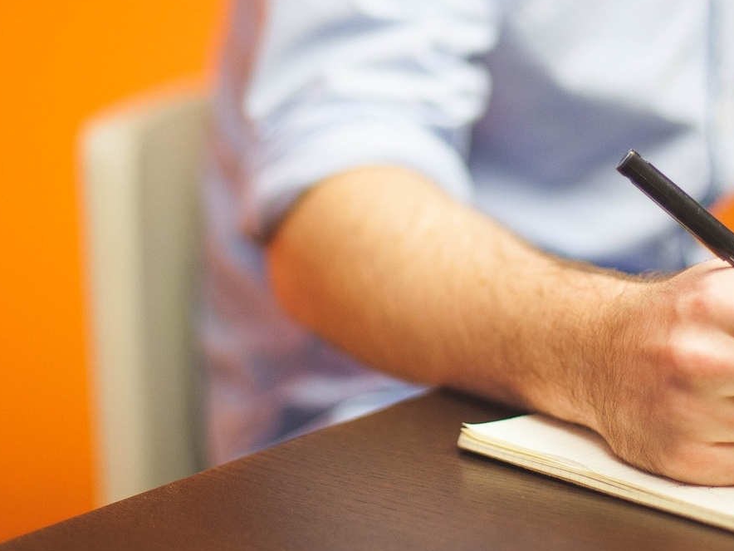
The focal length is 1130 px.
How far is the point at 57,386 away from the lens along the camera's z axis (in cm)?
156

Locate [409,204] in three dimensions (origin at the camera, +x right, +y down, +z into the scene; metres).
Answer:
(0.02, -0.04, 0.64)

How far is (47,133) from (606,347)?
3.77 feet

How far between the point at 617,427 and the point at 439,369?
14 cm

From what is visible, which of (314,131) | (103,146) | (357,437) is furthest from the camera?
(103,146)

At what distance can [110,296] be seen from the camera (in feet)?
2.90

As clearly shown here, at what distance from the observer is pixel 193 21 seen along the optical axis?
159cm

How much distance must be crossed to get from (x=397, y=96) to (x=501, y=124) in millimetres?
206

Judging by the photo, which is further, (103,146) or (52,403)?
(52,403)

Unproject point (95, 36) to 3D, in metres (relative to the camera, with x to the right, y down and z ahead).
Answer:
(-0.35, -0.31, 1.50)

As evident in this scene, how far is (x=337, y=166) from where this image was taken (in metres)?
0.68

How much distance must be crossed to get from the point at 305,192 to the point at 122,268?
24 cm

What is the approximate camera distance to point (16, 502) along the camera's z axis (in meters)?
1.55

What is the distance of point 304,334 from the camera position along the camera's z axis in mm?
898

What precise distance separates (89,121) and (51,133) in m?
0.05

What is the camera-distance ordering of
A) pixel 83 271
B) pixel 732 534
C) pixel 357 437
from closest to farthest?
pixel 732 534 < pixel 357 437 < pixel 83 271

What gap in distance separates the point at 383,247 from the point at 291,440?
0.15 meters

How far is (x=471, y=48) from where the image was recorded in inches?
31.6

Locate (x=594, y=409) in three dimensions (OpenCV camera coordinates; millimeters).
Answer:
(98, 58, 482)

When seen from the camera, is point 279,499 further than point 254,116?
No

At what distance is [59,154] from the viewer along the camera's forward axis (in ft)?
4.93

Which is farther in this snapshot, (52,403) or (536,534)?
(52,403)

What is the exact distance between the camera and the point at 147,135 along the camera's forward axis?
2.90ft
